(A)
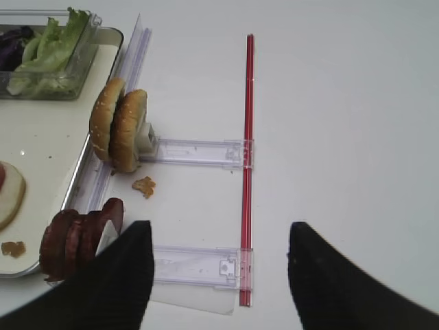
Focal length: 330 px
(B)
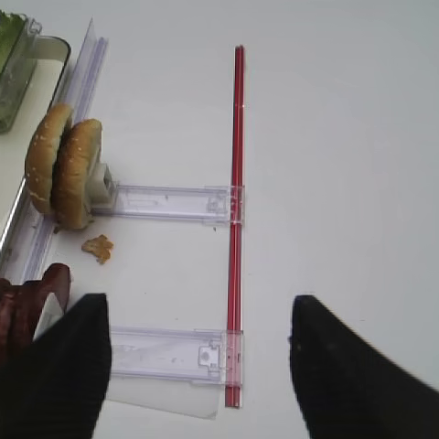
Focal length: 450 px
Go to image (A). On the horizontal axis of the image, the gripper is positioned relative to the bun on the right.
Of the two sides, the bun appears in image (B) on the left.
